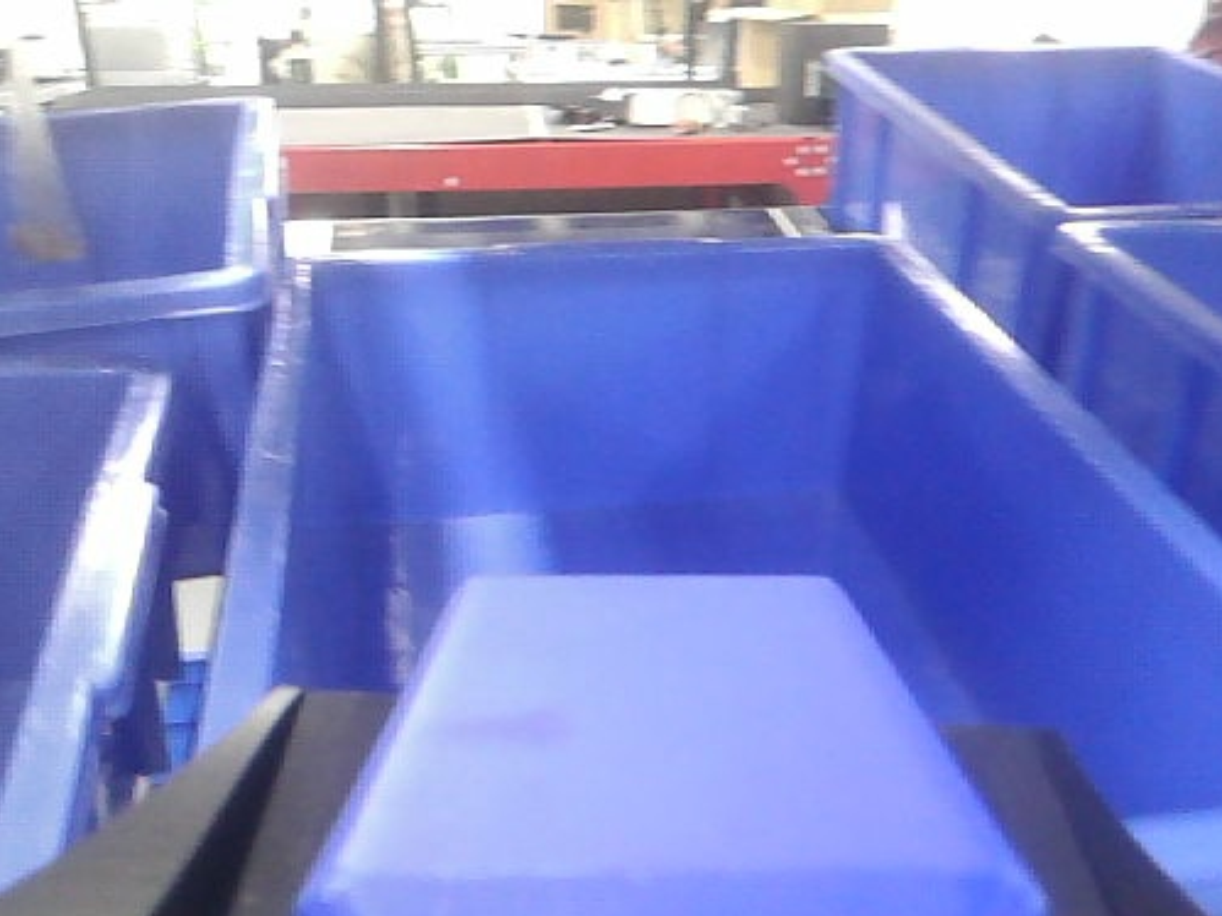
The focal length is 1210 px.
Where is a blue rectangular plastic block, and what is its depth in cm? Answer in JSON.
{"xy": [667, 875], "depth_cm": 7.1}
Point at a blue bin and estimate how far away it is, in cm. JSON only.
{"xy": [18, 500], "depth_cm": 56.1}
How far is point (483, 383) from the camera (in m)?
0.70
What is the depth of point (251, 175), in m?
0.72
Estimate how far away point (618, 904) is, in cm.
6.9
